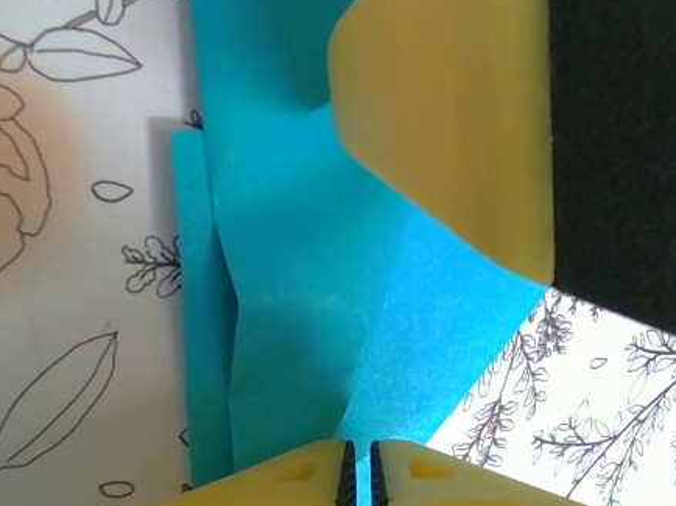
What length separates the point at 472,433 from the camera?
0.116 m

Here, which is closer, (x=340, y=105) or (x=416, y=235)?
(x=340, y=105)

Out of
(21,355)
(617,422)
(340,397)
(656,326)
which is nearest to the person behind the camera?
(656,326)

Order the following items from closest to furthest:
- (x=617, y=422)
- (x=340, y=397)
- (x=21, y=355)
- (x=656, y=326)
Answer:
(x=656, y=326)
(x=21, y=355)
(x=340, y=397)
(x=617, y=422)

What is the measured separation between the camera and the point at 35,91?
70 millimetres

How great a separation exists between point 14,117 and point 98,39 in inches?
0.52

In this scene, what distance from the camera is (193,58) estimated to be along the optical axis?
0.077 m

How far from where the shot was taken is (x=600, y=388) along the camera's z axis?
133mm

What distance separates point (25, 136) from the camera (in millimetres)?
70

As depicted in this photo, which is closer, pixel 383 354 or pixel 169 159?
pixel 169 159

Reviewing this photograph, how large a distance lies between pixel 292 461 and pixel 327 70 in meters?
0.052

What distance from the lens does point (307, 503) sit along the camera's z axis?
71mm

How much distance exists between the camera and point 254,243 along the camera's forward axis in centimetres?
8.6

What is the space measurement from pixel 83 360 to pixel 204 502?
0.078 feet

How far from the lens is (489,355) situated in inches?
4.40

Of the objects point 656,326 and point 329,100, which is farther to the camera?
point 329,100

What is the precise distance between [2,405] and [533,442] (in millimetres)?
98

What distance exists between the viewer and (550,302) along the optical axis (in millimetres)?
119

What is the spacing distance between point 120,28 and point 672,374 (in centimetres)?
14.2

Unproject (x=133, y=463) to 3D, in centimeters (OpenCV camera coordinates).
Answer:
(-2.8, 2.9, 8.4)

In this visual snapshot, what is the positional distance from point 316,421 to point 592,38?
0.072m

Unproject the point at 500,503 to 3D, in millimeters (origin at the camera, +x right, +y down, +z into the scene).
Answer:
(19, 29, 70)

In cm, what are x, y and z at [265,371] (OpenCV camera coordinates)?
(-1.1, 1.8, 9.1)
